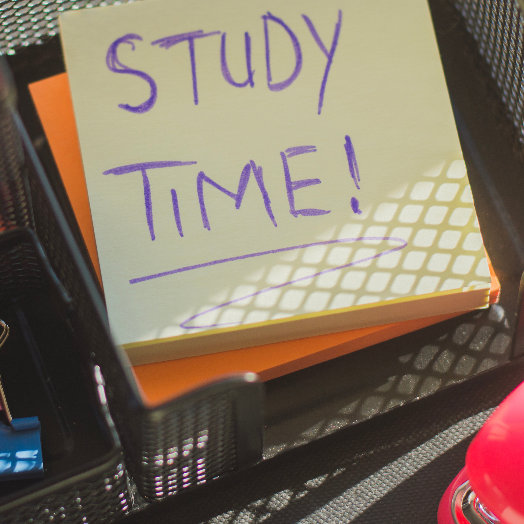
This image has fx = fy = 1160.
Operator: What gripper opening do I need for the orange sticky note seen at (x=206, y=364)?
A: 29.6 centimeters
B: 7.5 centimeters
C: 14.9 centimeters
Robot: B
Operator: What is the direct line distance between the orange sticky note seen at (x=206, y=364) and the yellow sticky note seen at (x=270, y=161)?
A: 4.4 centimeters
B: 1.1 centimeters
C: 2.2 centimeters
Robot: A
